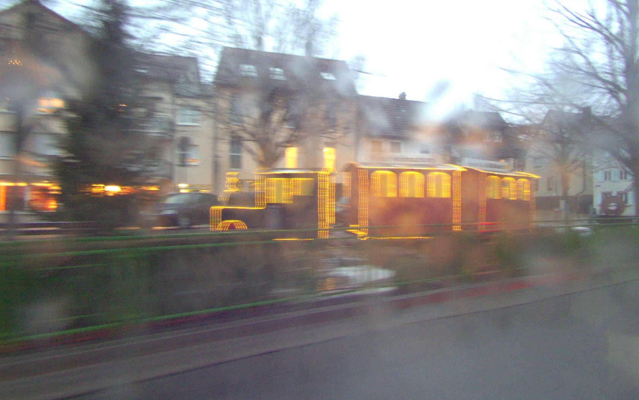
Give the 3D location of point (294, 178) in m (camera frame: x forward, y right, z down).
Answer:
(10.04, -0.68, -0.56)

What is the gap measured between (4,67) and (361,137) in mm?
24072

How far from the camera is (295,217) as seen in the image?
9.99 meters

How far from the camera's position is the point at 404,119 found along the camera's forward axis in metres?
30.6

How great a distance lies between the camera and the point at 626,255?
8.55 metres

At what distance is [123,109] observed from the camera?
37.1 feet

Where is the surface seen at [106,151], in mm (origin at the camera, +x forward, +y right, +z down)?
(10719, -6130, -1338)

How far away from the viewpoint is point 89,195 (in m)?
10.6

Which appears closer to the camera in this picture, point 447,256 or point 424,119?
point 447,256

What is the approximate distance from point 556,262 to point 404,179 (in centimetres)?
413

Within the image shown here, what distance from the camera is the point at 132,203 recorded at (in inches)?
452

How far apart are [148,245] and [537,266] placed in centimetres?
698

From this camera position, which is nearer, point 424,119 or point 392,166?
point 392,166

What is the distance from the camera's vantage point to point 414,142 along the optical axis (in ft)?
97.8

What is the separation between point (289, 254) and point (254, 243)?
4.19 metres

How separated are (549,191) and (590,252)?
148 feet

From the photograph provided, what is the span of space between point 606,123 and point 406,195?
21.0 feet

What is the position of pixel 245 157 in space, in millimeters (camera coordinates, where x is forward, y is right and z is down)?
(25722, -5105, -2841)

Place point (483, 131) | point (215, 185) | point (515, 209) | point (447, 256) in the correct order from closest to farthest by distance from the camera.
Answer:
point (447, 256), point (515, 209), point (483, 131), point (215, 185)

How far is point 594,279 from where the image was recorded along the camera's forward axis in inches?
272

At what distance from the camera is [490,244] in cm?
685

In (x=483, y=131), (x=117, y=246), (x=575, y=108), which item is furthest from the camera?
(x=483, y=131)

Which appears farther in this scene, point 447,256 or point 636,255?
point 636,255
